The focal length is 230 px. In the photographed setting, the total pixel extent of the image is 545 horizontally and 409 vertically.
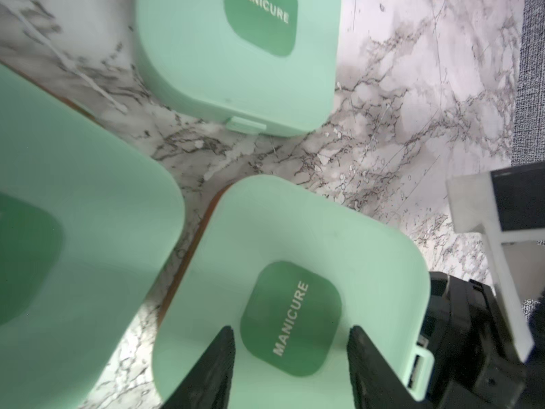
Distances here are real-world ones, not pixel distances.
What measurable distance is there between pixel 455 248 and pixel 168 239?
0.397m

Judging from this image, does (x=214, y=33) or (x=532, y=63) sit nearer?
(x=214, y=33)

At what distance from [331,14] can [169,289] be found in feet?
0.565

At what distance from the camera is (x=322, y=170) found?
175 mm

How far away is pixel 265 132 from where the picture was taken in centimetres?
13.8

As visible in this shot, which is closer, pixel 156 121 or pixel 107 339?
pixel 107 339

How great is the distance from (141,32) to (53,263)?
0.083 meters

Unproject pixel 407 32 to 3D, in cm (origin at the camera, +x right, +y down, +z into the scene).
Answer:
(13.1, -15.7, 21.7)

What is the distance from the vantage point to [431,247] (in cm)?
28.4

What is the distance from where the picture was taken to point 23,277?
77mm

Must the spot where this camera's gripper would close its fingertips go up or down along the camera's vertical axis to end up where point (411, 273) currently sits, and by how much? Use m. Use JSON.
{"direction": "up", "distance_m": 0.022}

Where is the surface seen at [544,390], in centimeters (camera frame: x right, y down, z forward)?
(12.0, 7.7, 9.2)

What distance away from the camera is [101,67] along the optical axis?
105 mm

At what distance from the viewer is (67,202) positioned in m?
0.081

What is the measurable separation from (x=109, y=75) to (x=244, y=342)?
0.124 meters

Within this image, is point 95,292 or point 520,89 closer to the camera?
point 95,292

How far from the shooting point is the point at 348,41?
0.584 ft

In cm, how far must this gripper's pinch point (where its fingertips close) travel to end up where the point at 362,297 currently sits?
3.8

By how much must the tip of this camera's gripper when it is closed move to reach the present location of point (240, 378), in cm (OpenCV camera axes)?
(-1.9, 1.7, 0.1)

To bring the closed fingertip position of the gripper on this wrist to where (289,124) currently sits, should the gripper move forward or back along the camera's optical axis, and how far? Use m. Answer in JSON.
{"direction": "forward", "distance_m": 0.031}

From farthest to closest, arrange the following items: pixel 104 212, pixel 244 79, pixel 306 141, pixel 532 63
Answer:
pixel 532 63
pixel 306 141
pixel 244 79
pixel 104 212

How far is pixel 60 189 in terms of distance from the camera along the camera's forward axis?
8.0 cm

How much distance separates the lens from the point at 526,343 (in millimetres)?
94

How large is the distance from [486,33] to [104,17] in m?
0.464

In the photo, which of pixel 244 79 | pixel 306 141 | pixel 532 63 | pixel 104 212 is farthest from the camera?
pixel 532 63

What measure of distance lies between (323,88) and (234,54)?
0.182 ft

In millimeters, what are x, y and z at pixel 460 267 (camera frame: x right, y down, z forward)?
(300, 94, 345)
